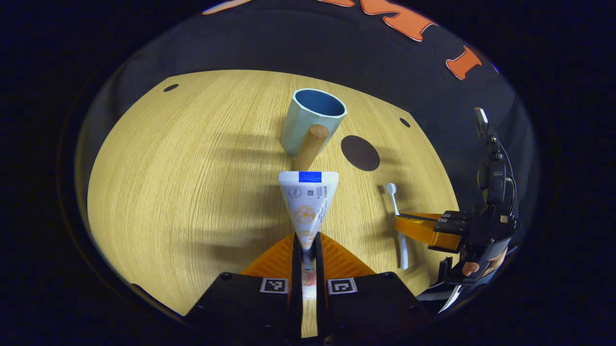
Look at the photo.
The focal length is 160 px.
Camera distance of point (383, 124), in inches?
15.4

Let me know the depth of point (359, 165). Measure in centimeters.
26.7

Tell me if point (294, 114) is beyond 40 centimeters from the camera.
nope

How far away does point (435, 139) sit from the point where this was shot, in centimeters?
46.5

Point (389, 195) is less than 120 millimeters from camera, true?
nope

